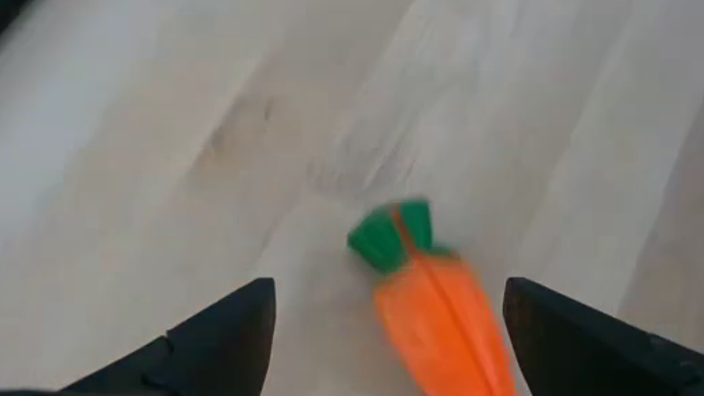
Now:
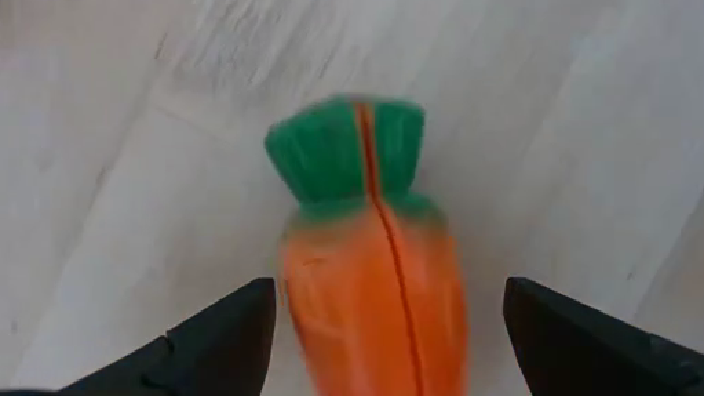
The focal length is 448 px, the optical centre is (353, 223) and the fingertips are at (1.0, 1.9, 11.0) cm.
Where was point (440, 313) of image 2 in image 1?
[483, 329]
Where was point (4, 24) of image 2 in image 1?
[218, 154]
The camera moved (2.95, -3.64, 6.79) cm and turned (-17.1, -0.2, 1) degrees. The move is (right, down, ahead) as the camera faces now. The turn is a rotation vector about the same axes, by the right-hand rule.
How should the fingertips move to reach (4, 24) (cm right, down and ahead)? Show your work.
Match in image 1: (218, 154)
Lens distortion: small
Without the rotation = (218, 154) rotated by (17.1, 0.2, -1) degrees = (204, 9)
Shift in x = 204 - 4 = 200 px
Pixels from centre = 204 - 353 = -149 px
Depth = (focal length * move right - pixels from centre * move ahead) / shift = (448 * 2.95 - (-149) * 6.79) / 200 = (1321.6 - (-1011.71)) / 200 = 2333.31 / 200 = 11.7 cm
Right of the camera: about -9.3 cm
Down from the camera: about -5.3 cm
From the fingertips = (right, down, depth) - fingertips = (-9.3, -5.3, 11.7) - (1.0, 1.9, 11.0) = (-10.3, -7.2, 0.7) cm
Between the fingers? no
